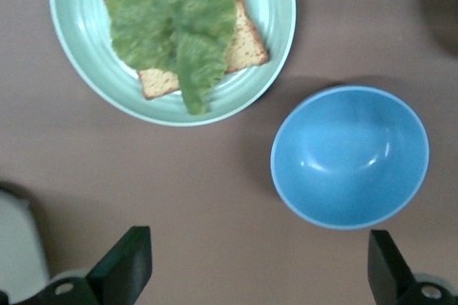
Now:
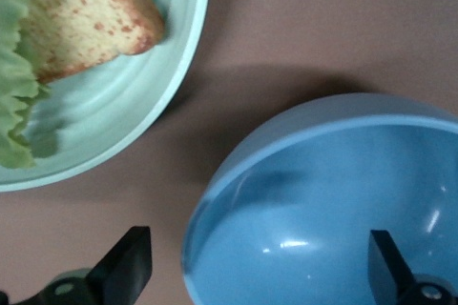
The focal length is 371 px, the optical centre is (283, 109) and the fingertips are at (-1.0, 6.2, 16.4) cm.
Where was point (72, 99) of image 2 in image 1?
[219, 88]
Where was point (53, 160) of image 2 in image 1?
[209, 114]
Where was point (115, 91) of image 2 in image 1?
[240, 84]
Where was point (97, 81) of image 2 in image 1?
[233, 79]
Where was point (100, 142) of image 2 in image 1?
[232, 106]
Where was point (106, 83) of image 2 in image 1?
[237, 80]
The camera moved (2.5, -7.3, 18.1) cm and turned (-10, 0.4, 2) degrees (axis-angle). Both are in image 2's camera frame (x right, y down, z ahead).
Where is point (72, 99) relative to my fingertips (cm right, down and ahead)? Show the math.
In image 1: (219, 88)
Lens distortion: small
With the camera's turn undone = (219, 88) rotated by (10, -0.4, -2) degrees = (213, 24)
Parallax in x = 213 - 72 = 141 px
Pixels from centre = 213 - 283 = -70 px
Depth = (focal length * move right - pixels from centre * move ahead) / parallax = (371 * 2.5 - (-70) * 18.1) / 141 = (927.5 - (-1267)) / 141 = 2194.5 / 141 = 15.6 cm
Right of the camera = (x - centre x) * depth / focal length = (72 - 283) * 15.6 / 371 = -8.9 cm
Down from the camera = (y - centre y) * depth / focal length = (99 - 109) * 15.6 / 371 = -0.4 cm
Offset = (right, down, depth) - fingertips = (-8.9, -0.4, 15.6) - (-1.0, 6.2, 16.4) = (-7.9, -6.6, -0.8) cm
Would the fingertips close on that exact spot? no
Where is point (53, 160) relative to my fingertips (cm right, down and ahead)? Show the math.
In image 1: (209, 114)
Lens distortion: small
With the camera's turn undone = (209, 114) rotated by (10, -0.4, -2) degrees = (204, 51)
Parallax in x = 204 - 53 = 151 px
Pixels from centre = 204 - 283 = -79 px
Depth = (focal length * move right - pixels from centre * move ahead) / parallax = (371 * 2.5 - (-79) * 18.1) / 151 = (927.5 - (-1429.9)) / 151 = 2357.4 / 151 = 15.6 cm
Right of the camera = (x - centre x) * depth / focal length = (53 - 283) * 15.6 / 371 = -9.7 cm
Down from the camera = (y - centre y) * depth / focal length = (160 - 109) * 15.6 / 371 = 2.1 cm
Offset = (right, down, depth) - fingertips = (-9.7, 2.1, 15.6) - (-1.0, 6.2, 16.4) = (-8.7, -4.1, -0.8) cm
Would the fingertips close on that exact spot? no
